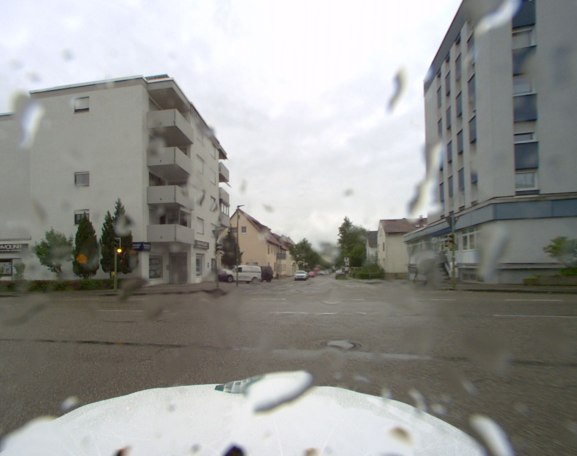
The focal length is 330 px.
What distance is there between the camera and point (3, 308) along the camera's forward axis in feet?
35.3

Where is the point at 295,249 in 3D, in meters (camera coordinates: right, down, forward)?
(0.88, 4.07, 63.61)

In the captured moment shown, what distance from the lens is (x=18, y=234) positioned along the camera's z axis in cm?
2483

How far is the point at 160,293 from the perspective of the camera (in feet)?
56.8

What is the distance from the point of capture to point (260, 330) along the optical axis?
23.8 feet

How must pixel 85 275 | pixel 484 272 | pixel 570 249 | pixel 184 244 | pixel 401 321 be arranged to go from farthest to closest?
pixel 184 244, pixel 484 272, pixel 85 275, pixel 570 249, pixel 401 321

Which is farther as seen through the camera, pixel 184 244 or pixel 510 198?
pixel 184 244

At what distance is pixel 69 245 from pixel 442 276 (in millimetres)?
27975

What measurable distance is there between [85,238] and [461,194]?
26764 millimetres

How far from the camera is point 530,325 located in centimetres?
776

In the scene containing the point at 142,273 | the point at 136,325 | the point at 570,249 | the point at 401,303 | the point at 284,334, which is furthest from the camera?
the point at 142,273

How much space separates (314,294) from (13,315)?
11328 millimetres

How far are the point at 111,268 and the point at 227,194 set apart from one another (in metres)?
20.6

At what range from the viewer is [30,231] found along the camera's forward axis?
81.4 ft

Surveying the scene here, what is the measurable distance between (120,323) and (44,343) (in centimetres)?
226

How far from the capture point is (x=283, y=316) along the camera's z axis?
8765 mm

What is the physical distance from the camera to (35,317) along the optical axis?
880 cm

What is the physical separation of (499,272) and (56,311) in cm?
2330

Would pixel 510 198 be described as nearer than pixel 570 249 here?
No

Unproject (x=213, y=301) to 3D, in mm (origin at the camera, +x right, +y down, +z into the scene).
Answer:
(-2963, 2804, 12192)

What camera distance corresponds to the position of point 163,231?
22321 millimetres

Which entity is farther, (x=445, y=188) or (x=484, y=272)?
(x=445, y=188)

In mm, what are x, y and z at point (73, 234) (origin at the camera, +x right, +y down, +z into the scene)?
(-15815, 364, 21932)
